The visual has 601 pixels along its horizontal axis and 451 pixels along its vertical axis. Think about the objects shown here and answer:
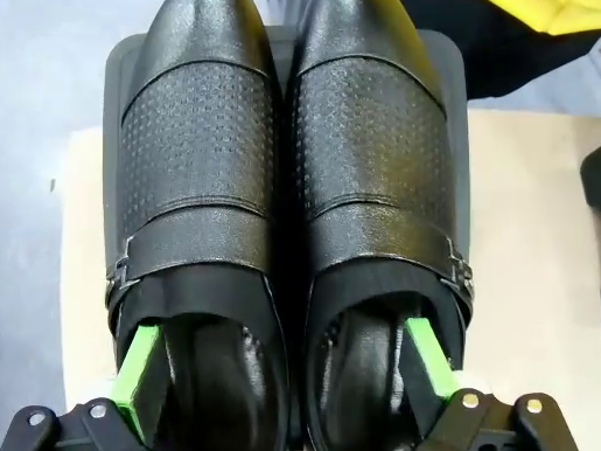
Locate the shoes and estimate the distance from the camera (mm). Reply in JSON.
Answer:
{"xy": [198, 151], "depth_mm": 149}

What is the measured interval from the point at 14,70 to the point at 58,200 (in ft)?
2.075

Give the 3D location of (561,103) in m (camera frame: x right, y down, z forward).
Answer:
(0.974, -0.444, 1.320)

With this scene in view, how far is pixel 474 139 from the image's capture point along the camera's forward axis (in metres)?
0.352

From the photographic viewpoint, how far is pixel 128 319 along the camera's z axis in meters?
0.127

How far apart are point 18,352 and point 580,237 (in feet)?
4.920

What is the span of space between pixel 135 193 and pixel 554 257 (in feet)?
1.131

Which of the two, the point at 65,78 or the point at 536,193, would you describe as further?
the point at 65,78

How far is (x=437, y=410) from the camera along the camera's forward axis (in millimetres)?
102

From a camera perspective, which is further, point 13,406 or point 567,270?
point 13,406

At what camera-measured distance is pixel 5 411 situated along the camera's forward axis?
109.2cm

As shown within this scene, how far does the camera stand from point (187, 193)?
14.3 cm

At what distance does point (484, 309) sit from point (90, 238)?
0.328 m

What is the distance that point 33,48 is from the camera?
1355 mm

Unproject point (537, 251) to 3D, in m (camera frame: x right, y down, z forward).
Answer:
(0.209, 0.024, 0.333)

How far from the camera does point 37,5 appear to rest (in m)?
1.402

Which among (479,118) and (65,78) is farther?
(65,78)

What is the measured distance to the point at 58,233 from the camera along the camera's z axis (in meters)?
1.228
